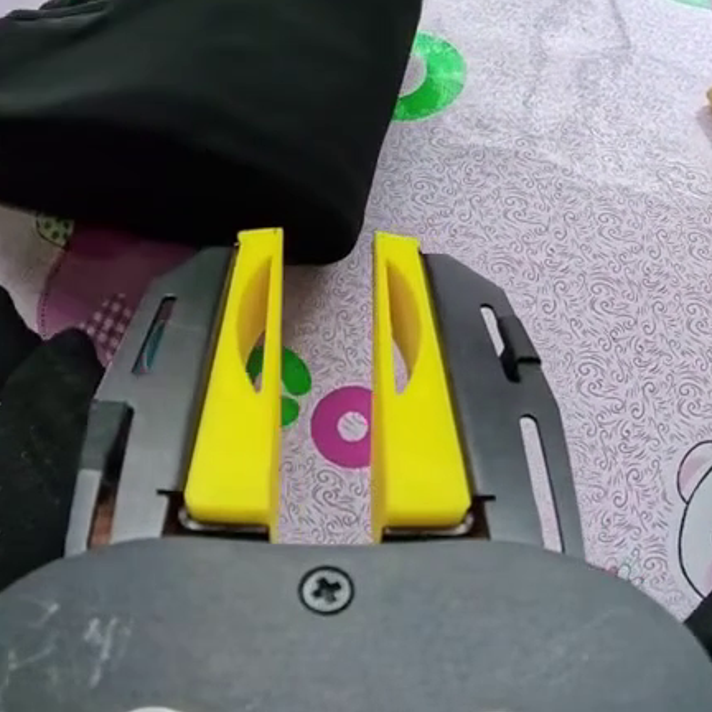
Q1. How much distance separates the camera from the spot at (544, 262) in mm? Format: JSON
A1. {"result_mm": 488}

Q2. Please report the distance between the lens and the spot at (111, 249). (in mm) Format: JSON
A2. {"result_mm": 619}

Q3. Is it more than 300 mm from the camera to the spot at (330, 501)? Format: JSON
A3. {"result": true}

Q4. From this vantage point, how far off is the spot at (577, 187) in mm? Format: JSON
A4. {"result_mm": 498}

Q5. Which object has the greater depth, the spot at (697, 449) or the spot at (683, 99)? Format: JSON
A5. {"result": "spot at (683, 99)"}

